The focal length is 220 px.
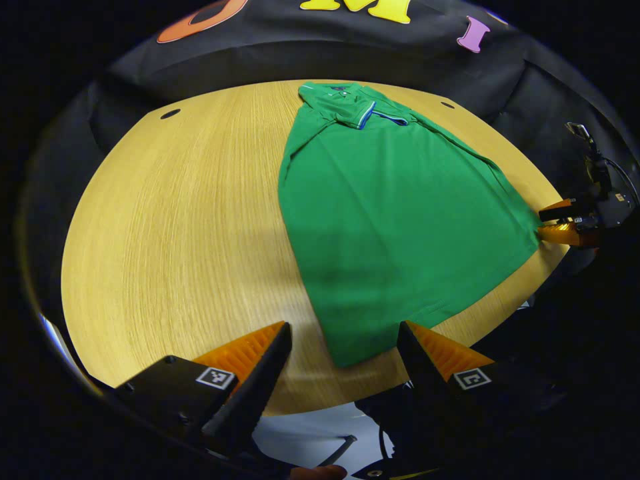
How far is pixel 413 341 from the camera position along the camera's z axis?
4.06 inches

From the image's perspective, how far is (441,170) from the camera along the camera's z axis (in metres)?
0.23

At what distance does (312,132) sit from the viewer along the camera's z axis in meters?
0.25

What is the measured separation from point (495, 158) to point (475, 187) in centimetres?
19.9

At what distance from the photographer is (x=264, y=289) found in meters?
0.15

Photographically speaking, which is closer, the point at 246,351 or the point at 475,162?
the point at 246,351

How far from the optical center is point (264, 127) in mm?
270

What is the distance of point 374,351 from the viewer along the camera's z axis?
0.13 metres

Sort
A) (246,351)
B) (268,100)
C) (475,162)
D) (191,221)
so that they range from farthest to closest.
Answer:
(268,100) → (475,162) → (191,221) → (246,351)

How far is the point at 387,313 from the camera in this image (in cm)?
14.2

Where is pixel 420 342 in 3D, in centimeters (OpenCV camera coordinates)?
(5.6, 6.8, 10.0)

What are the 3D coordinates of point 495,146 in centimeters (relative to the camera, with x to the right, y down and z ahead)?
(41.0, -26.6, 33.3)

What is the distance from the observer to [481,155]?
28.8 centimetres

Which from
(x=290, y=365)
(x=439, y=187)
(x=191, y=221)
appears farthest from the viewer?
(x=439, y=187)

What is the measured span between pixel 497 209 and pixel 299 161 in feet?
0.84

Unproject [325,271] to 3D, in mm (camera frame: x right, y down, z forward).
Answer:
(4, 27, 156)

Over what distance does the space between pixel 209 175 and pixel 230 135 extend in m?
0.10

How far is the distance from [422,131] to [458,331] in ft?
1.11

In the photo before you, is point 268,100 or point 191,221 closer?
point 191,221

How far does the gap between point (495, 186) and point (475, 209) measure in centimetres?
9.7

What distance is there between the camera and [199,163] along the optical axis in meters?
0.22

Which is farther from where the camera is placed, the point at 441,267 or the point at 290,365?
the point at 441,267

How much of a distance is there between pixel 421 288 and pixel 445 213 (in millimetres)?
99
